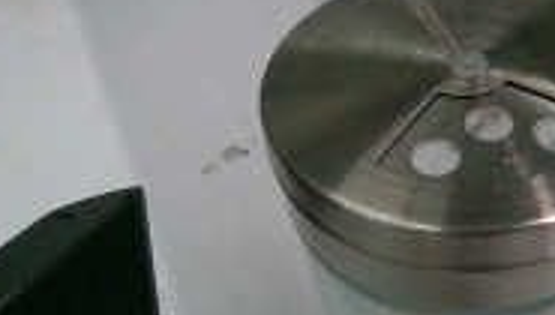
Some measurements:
farther-by the spot at pixel column 187, row 160 vs the shaker at pixel column 469, row 250 (m) ... 0.17
real distance the spot at pixel column 97, row 1 to the shaker at pixel column 469, row 250 (m) ... 0.28
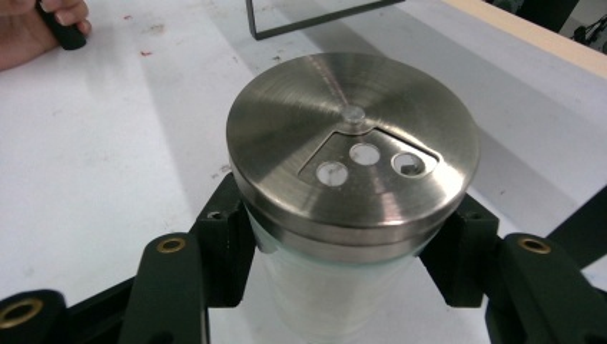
farther-by the spot at pixel column 584, row 20 vs the spot at pixel column 17, row 218 (m) ... 1.67
real distance the spot at pixel column 17, row 218 to the spot at pixel column 511, row 141 (m) ... 0.35
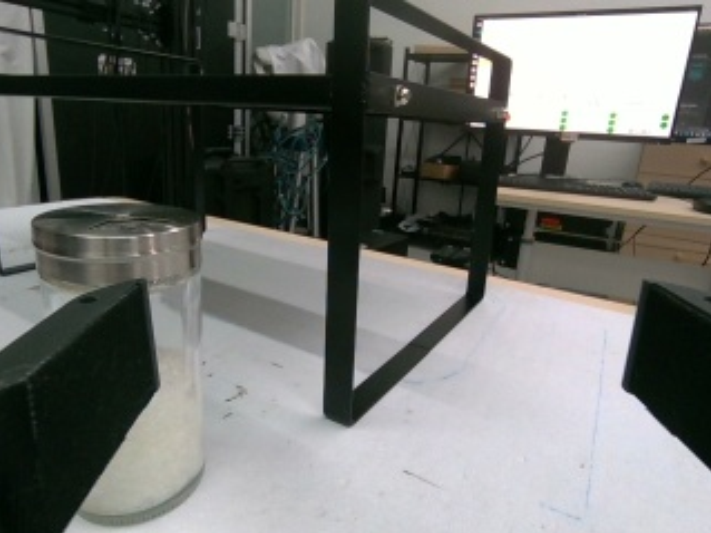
farther-by the spot at pixel column 538, row 398 vs the spot at pixel column 110, row 279 (m) ... 0.13
real distance the jar at pixel column 174, row 422 to the spot at pixel column 237, row 456 (m) ... 0.05
